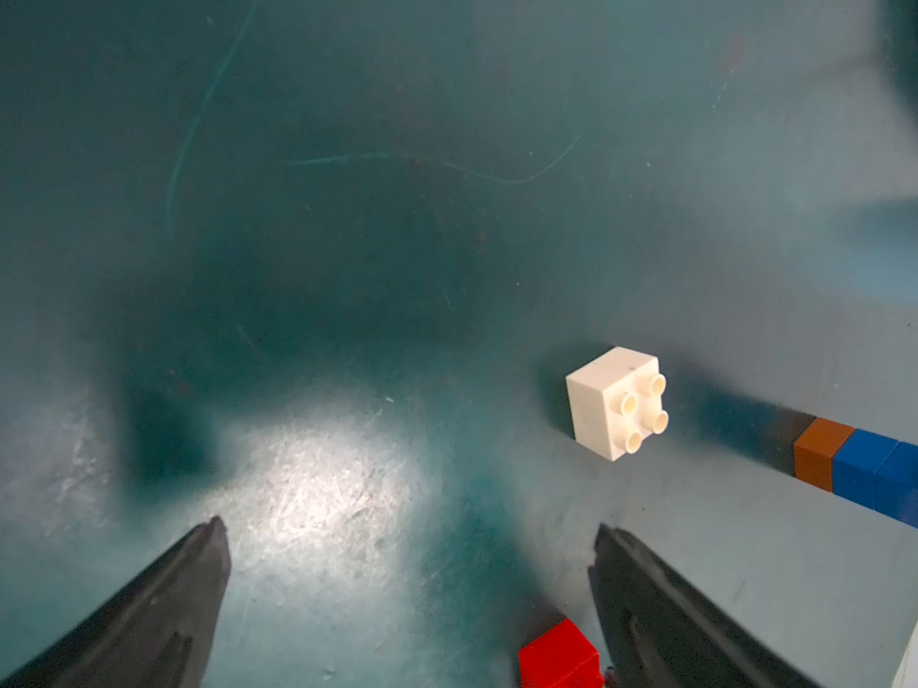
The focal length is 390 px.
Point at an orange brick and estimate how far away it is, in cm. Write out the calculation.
Location: (824, 438)
Opposite edges: (807, 482), (829, 421)
Size in pixels = sqrt((829 - 807)^2 + (482 - 421)^2) = 65 px
Real size: about 4.2 cm
Depth = focal length * real size / size in pixels = 390 * 4.2 / 65 = 25.2 cm
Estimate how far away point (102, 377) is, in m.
0.097
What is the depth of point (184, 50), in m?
0.092
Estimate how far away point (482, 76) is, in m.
0.124
